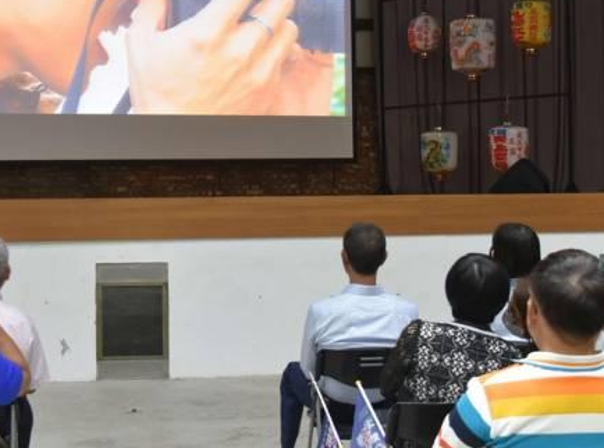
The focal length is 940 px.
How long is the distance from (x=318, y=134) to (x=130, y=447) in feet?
12.8

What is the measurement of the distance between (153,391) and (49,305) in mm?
716

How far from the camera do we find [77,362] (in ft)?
15.9

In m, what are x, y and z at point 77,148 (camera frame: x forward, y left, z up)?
(6.71, 1.63, 0.55)

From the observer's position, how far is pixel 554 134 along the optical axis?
7690mm

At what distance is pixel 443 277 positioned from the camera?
17.2 feet

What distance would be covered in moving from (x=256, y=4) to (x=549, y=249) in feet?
9.22

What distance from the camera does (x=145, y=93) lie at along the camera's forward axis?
6.69 m

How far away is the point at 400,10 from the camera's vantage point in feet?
24.4

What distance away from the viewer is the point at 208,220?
4950 millimetres

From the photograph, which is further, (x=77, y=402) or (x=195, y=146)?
(x=195, y=146)

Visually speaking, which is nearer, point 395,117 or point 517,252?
point 517,252

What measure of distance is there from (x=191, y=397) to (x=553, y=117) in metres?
4.39

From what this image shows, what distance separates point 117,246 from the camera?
4.88m

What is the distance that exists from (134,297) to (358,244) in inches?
89.6

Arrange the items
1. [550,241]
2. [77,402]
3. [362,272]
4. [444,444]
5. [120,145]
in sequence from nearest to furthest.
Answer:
[444,444] → [362,272] → [77,402] → [550,241] → [120,145]

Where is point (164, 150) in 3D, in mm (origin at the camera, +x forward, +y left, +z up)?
(6869, 1011, 539)

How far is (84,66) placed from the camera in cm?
658

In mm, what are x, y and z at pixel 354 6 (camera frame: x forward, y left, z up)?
(7349, -404, 1699)

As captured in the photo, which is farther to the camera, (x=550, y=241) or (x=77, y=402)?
(x=550, y=241)

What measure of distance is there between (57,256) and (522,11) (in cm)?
384

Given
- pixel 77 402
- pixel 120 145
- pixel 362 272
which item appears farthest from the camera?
pixel 120 145

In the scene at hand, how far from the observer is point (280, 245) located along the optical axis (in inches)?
199
